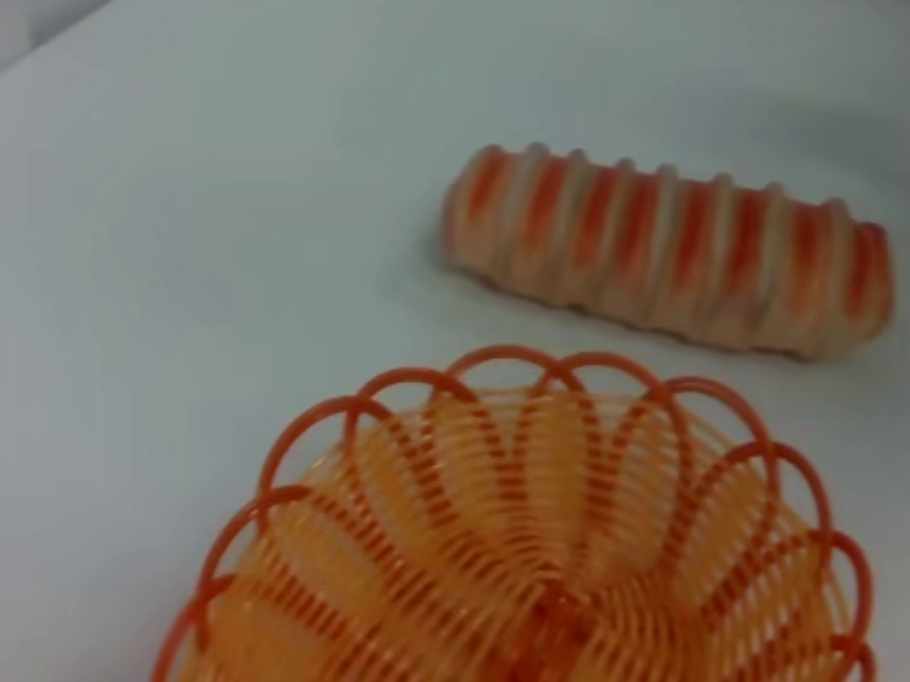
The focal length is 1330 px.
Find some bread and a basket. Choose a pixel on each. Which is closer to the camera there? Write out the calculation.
Bread: pixel (666, 248), depth ~ 40.5 cm
Basket: pixel (526, 654), depth ~ 31.2 cm
Compare the depths: 31.2 < 40.5
Closer: basket
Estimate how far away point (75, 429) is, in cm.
37.8
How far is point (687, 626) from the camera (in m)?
0.318
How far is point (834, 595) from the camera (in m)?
0.323
